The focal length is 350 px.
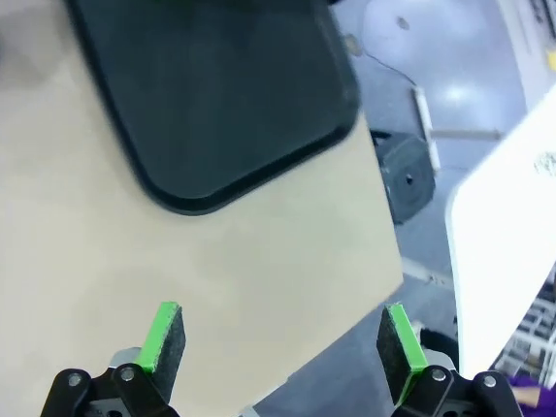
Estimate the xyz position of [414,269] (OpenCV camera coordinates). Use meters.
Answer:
(0.369, 0.161, 0.887)

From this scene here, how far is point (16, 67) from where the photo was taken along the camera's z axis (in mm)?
222

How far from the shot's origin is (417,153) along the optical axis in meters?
1.150

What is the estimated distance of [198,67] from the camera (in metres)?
0.305

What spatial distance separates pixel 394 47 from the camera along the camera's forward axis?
1.538 meters

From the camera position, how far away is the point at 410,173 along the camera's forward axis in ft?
3.761

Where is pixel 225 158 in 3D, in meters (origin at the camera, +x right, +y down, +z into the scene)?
(-0.050, -0.048, 0.333)

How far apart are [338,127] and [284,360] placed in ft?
0.962

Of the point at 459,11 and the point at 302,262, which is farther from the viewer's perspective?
the point at 459,11

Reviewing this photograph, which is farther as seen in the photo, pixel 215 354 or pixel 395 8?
pixel 395 8

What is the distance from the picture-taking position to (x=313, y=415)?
1.622 m

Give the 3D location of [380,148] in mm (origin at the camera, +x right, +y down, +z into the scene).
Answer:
(341, -201, 1124)

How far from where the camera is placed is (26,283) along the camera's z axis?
0.254 m

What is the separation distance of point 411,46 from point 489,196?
1.315m

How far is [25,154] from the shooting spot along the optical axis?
24.1 cm

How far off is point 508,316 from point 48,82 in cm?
109.5

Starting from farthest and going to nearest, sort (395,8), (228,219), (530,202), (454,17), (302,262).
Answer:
1. (454,17)
2. (395,8)
3. (530,202)
4. (302,262)
5. (228,219)

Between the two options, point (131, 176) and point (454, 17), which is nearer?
point (131, 176)

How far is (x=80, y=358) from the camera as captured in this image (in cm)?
28.7

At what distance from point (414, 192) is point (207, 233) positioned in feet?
3.287

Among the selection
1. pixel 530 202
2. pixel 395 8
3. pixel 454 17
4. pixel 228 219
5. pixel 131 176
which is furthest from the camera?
pixel 454 17

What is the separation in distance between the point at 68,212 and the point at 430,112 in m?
1.850

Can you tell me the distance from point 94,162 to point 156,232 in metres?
0.087
